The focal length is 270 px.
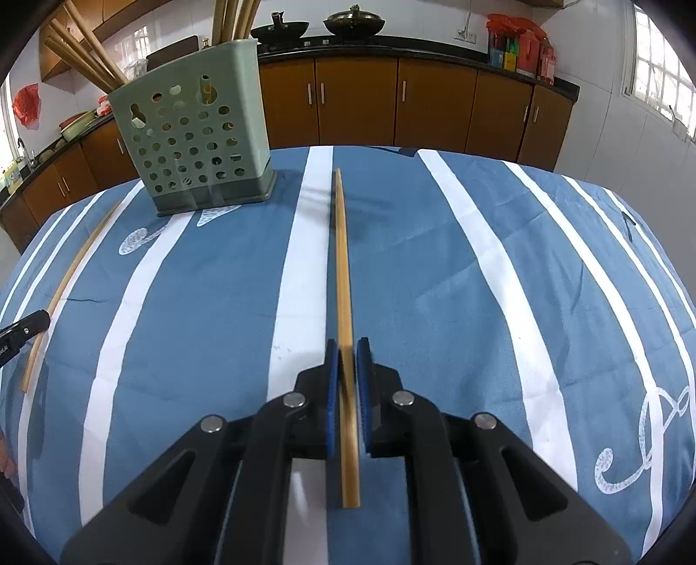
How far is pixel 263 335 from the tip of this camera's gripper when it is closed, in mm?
48

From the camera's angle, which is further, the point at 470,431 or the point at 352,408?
the point at 352,408

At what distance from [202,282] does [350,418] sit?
0.131m

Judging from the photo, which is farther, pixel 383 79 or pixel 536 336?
pixel 383 79

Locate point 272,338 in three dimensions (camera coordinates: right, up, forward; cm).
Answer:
(-4.0, -3.0, 13.8)

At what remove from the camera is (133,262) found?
180mm

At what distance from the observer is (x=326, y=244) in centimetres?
18.5

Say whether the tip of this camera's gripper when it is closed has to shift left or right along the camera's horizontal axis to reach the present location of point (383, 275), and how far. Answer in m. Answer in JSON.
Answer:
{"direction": "right", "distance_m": 0.022}

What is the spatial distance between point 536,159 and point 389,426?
1.903 metres

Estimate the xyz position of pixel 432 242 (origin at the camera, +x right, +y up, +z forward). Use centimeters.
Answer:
(6.2, 3.0, 18.6)

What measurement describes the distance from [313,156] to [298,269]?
178 mm

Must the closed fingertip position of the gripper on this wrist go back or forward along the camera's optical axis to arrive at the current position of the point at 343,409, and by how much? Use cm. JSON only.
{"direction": "back", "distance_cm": 2.3}

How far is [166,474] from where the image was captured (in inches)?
1.60

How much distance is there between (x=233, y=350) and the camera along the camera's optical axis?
13.3 cm

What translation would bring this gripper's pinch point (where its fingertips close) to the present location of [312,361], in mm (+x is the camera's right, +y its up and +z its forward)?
(-18, -3, 0)

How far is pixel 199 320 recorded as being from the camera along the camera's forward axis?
0.475 feet

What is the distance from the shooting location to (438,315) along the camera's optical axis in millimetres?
146

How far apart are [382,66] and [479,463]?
4.478ft

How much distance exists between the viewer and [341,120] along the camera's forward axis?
1.135 metres

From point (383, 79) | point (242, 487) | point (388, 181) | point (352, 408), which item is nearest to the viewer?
point (242, 487)

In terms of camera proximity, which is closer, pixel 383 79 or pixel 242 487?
pixel 242 487

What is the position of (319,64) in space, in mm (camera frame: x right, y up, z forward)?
(-125, 988, 901)

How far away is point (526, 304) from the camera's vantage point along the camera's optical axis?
0.147 meters

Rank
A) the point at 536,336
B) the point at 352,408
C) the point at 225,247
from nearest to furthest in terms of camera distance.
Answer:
the point at 352,408, the point at 536,336, the point at 225,247

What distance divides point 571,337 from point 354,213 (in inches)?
7.41

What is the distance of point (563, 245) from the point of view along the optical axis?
0.189m

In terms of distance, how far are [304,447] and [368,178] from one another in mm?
239
